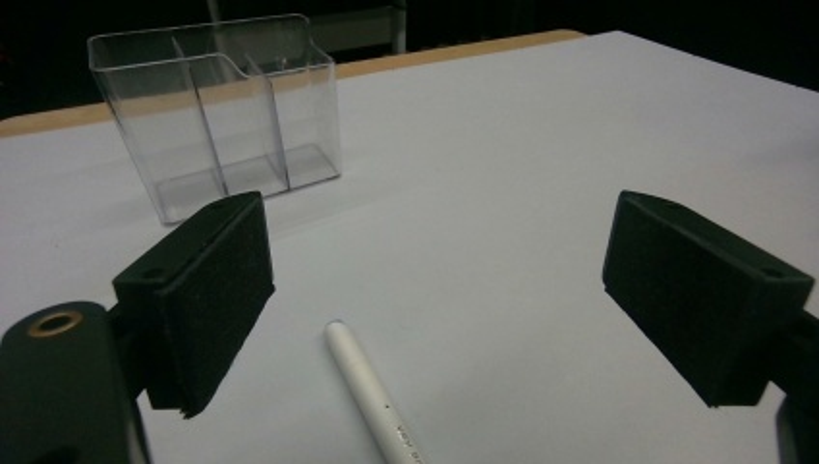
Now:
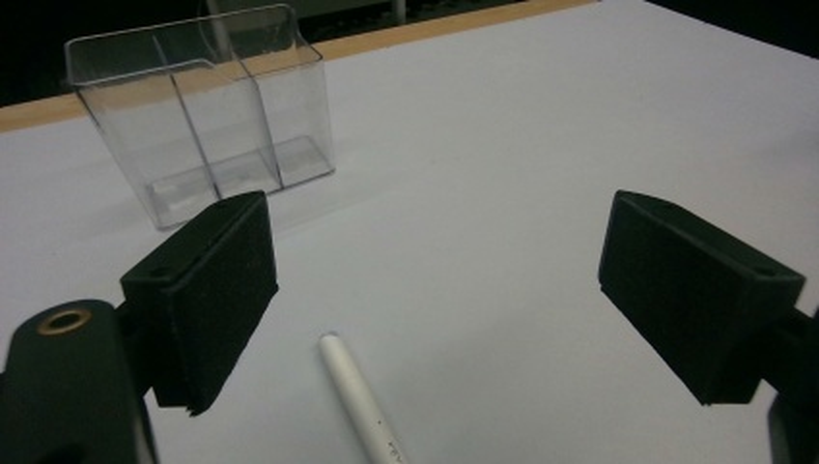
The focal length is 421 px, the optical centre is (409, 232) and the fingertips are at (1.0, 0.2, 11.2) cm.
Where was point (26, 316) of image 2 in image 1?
[16, 317]
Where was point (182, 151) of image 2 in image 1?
[194, 152]
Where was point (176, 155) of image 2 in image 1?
[188, 154]
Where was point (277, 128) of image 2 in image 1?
[287, 133]
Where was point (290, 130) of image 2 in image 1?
[299, 138]
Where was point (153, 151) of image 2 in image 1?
[166, 149]
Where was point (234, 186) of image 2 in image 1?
[242, 186]
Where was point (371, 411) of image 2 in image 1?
[379, 395]
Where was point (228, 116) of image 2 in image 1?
[243, 125]
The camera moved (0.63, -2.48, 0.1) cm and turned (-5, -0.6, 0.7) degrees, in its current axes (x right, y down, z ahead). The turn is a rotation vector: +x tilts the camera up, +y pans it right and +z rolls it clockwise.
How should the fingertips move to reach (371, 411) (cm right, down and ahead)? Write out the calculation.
Match in image 1: (379, 395)
Lens distortion: small
Without the rotation = (379, 395) rotated by (5, 0.6, -0.7) degrees = (386, 354)
Parallax in y = 354 - 411 = -57 px
Pixels from centre = 354 - 232 = 122 px
Depth = (focal length * move down - pixels from centre * move ahead) / parallax = (421 * (-2.48) - 122 * 0.1) / (-57) = (-1044.08 - 12.2) / (-57) = -1056.28 / (-57) = 18.5 cm
Right of the camera = (x - centre x) * depth / focal length = (371 - 409) * 18.5 / 421 = -1.7 cm
Down from the camera = (y - centre y) * depth / focal length = (411 - 232) * 18.5 / 421 = 7.9 cm
Offset = (right, down, depth) - fingertips = (-1.7, 7.9, 18.5) - (1.0, 0.2, 11.2) = (-2.7, 7.7, 7.3) cm
Between the fingers? no
